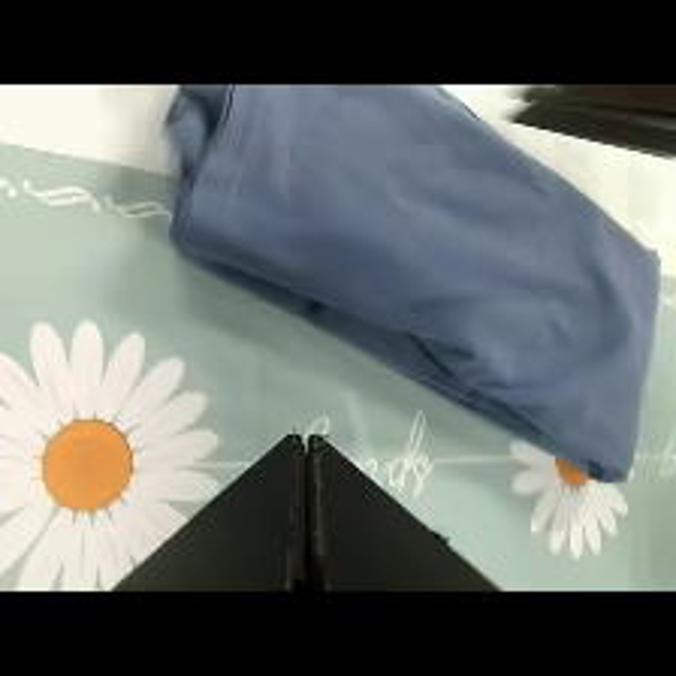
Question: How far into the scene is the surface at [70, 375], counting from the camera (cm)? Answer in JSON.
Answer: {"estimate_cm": 30.3}

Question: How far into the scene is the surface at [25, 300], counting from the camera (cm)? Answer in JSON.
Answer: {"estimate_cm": 29.7}

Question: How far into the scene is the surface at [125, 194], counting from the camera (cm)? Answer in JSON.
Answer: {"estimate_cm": 32.6}

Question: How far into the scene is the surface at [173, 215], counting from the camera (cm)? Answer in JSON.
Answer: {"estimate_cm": 33.7}

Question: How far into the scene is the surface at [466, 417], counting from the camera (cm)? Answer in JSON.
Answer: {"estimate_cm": 41.8}

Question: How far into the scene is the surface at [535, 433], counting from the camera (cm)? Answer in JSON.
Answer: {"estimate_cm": 43.7}

